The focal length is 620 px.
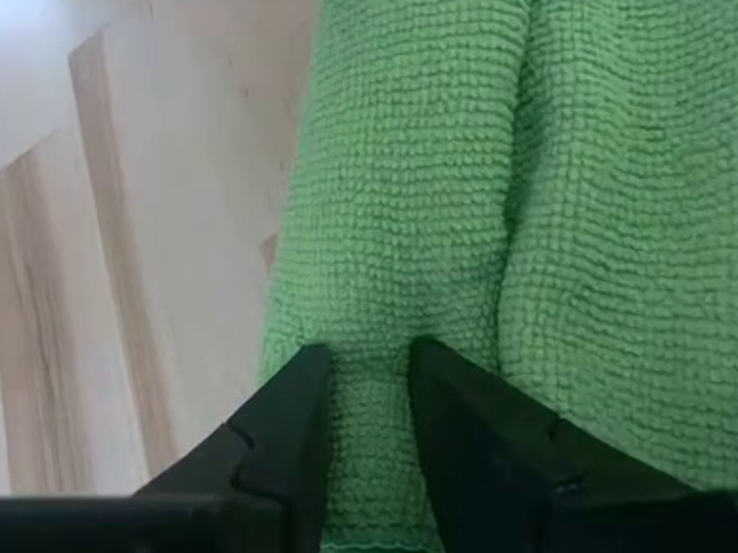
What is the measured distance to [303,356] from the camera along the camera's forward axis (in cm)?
9.8

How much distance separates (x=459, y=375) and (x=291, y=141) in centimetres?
6.5

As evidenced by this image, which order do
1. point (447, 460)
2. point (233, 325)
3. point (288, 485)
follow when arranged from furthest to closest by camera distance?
point (233, 325) > point (447, 460) > point (288, 485)

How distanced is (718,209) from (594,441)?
2.00 inches

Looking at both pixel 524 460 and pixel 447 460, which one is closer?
pixel 524 460

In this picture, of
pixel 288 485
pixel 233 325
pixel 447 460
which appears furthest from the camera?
pixel 233 325

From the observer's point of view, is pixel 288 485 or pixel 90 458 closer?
pixel 288 485

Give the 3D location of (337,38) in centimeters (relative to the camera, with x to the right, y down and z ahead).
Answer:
(-0.6, -4.5, 11.5)

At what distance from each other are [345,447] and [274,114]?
73mm

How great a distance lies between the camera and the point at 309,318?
10.9 centimetres

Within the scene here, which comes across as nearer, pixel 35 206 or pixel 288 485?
pixel 288 485

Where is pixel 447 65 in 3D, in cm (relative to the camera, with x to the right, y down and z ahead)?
(1.3, -3.7, 10.8)

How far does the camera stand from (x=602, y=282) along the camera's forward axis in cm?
10.4

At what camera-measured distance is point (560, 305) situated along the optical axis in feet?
0.339

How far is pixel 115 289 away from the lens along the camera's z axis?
0.456ft

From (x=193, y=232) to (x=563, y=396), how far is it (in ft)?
0.270

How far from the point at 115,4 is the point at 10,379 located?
0.103 meters

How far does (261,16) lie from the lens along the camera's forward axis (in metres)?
0.142

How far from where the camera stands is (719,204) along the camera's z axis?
0.102m

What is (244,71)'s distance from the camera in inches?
5.50

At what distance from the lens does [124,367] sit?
0.435 feet

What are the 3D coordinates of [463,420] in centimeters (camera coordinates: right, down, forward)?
(1.2, 1.9, 8.5)

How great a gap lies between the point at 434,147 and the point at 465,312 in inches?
1.13
